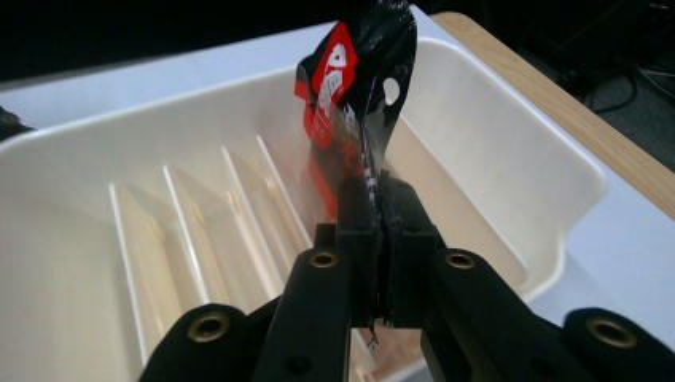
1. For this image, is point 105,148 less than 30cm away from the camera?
yep
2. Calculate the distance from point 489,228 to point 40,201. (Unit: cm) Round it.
21cm
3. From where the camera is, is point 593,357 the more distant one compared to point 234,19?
nope
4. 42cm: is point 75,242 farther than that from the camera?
nope
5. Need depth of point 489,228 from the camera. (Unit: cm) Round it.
18cm
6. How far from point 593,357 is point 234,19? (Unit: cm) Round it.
134cm
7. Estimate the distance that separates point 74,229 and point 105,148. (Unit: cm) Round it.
5cm
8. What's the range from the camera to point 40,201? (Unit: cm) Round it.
16cm
